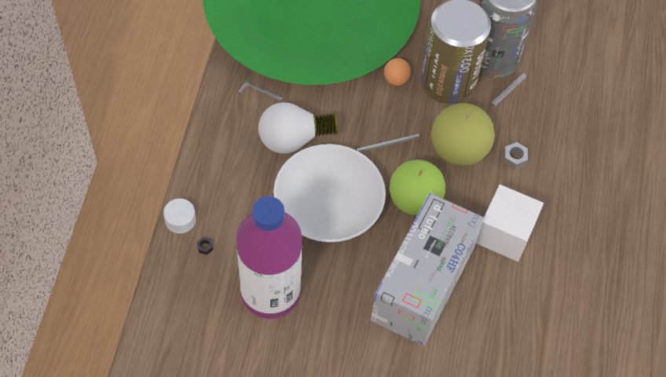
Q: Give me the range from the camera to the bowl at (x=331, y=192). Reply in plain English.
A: I'd estimate 1.28 metres.
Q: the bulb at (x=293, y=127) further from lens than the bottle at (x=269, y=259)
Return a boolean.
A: true
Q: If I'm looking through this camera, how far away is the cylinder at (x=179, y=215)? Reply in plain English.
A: It's 1.24 metres away.
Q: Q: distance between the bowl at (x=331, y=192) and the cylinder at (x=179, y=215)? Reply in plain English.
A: About 0.17 metres, straight-line.
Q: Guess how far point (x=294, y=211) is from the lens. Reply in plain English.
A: 1.26 metres.
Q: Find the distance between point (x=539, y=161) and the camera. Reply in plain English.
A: It's about 1.32 metres away.
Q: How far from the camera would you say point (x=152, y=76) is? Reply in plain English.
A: Approximately 2.31 metres.
